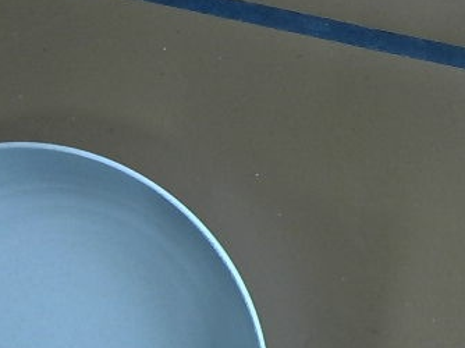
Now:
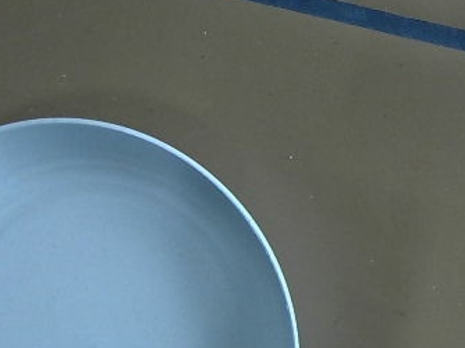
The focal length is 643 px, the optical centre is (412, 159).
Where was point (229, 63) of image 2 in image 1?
[190, 79]
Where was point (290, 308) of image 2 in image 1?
[259, 331]
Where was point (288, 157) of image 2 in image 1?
[255, 175]
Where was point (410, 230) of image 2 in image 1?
[381, 246]
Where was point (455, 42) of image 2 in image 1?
[422, 53]
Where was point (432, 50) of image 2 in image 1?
[398, 62]
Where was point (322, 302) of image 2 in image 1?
[293, 322]
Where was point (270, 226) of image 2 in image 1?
[238, 246]
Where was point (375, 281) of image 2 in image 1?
[347, 300]
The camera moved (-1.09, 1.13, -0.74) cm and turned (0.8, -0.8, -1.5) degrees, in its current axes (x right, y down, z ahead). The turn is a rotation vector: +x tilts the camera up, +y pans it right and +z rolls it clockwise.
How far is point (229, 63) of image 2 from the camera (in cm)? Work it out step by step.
Same point in image 1: (190, 79)
Lens distortion: small
Corrected for the turn = (190, 79) rotated by (-0.8, 0.8, 1.5) degrees = (202, 83)
Parallax in x = 202 − 229 = -27 px
Pixels from centre = 202 − 412 = -210 px
Depth = (focal length × move right − pixels from centre × move ahead) / parallax = (643 × (-1.09) − (-210) × (-0.74)) / (-27) = (-700.87 − 155.4) / (-27) = -856.27 / (-27) = 31.7 cm
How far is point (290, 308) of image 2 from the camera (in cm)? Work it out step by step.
Same point in image 1: (259, 331)
Lens distortion: small
Corrected for the turn = (259, 331) rotated by (-0.8, 0.8, 1.5) degrees = (263, 336)
Parallax in y = 336 − 308 = 28 px
Pixels from centre = 336 − 159 = 177 px
Depth = (focal length × move down − pixels from centre × move ahead) / parallax = (643 × 1.13 − 177 × (-0.74)) / 28 = (726.59 − (-130.98)) / 28 = 857.57 / 28 = 30.6 cm
